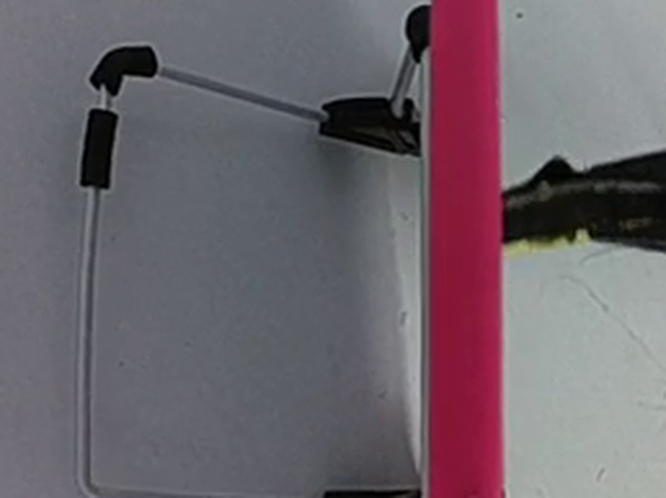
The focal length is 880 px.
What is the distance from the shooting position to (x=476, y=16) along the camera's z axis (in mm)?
74

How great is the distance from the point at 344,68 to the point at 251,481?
7.09 inches

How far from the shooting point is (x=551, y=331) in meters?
0.41

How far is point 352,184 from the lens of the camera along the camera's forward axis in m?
0.37

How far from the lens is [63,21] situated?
0.32 m

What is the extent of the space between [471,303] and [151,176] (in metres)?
0.27

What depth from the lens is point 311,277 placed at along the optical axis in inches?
13.82

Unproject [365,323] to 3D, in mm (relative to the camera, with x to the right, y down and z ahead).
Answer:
(13, 30, 358)

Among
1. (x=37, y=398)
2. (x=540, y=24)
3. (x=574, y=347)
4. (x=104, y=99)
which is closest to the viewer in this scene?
(x=37, y=398)

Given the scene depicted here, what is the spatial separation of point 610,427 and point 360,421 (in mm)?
141

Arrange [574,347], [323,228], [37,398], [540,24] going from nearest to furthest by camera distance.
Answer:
[37,398]
[323,228]
[574,347]
[540,24]

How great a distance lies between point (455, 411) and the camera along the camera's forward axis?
2.74 inches

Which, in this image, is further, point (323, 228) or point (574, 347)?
point (574, 347)

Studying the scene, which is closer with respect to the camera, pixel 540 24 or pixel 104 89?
pixel 104 89

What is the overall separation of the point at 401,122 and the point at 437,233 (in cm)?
30.0

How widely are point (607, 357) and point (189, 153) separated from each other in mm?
228

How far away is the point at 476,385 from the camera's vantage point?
70mm

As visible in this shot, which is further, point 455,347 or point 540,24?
point 540,24

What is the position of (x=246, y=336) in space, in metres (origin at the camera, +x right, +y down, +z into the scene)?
(-0.033, 0.033, 0.332)

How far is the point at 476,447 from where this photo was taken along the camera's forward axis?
69 millimetres

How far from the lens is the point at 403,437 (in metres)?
0.35

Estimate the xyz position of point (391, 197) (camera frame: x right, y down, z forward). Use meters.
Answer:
(0.025, -0.022, 0.379)

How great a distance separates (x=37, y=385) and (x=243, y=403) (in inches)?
3.03
